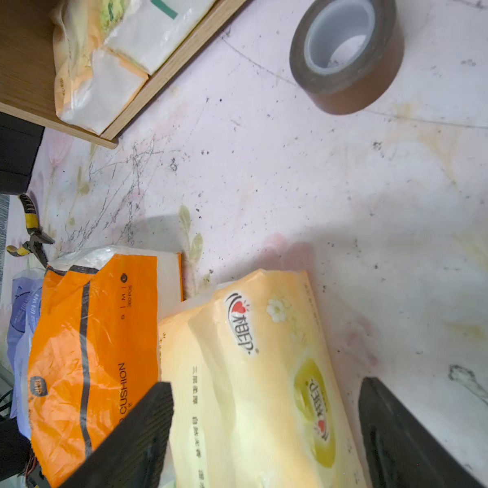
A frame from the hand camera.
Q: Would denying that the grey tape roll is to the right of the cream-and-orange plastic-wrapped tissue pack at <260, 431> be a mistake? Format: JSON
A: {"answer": "yes"}
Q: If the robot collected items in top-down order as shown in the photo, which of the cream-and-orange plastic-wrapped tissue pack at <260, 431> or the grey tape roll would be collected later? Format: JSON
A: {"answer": "the cream-and-orange plastic-wrapped tissue pack"}
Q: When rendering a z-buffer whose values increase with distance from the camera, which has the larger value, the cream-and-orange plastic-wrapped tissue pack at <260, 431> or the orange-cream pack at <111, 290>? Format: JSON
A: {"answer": "the orange-cream pack"}
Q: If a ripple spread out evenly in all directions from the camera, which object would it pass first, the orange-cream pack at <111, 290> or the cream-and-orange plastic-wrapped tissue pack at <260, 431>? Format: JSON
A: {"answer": "the cream-and-orange plastic-wrapped tissue pack"}
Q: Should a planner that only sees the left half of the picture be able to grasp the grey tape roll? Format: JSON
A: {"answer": "no"}
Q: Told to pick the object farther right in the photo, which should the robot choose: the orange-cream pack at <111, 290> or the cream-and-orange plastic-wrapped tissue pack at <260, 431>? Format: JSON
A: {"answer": "the cream-and-orange plastic-wrapped tissue pack"}
